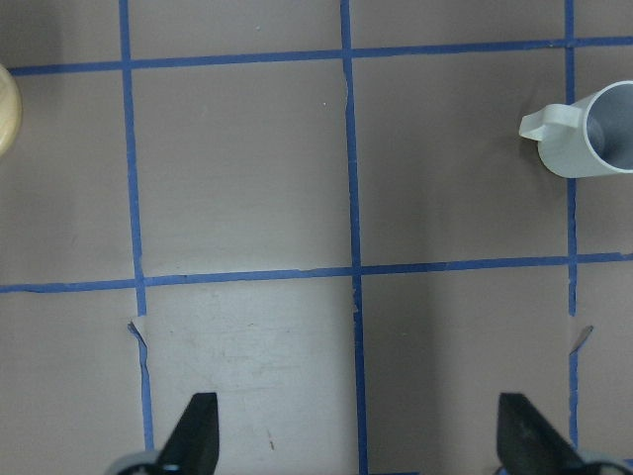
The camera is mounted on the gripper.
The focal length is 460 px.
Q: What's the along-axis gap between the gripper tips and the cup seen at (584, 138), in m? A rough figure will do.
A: 0.27 m
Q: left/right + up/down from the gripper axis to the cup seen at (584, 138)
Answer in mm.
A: right: 222 mm / up: 119 mm
